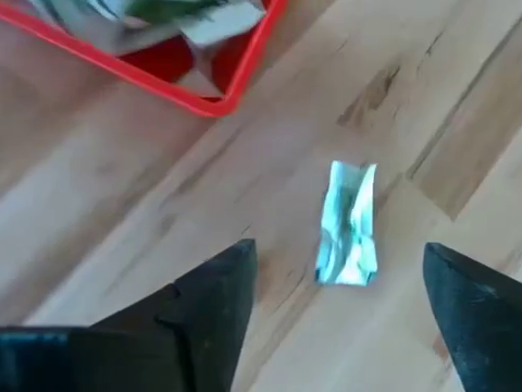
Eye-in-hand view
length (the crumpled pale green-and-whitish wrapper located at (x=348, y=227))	6.3 cm
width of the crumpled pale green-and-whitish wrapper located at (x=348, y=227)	2.9 cm
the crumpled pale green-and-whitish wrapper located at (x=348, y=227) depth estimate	18.5 cm
